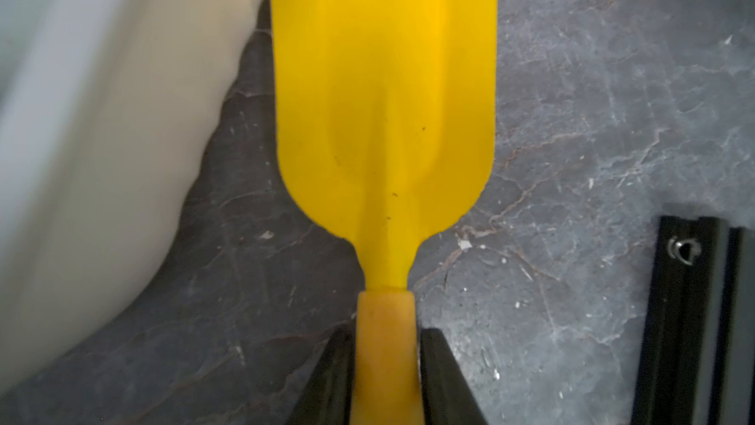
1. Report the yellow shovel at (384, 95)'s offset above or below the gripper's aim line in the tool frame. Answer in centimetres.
up: 6.9 cm
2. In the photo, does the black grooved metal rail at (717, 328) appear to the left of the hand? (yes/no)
no
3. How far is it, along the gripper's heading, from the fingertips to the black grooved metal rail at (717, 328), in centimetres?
1.1 cm
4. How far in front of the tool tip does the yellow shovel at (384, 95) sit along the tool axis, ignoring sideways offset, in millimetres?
42 mm
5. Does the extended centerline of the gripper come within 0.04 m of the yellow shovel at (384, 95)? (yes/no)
no
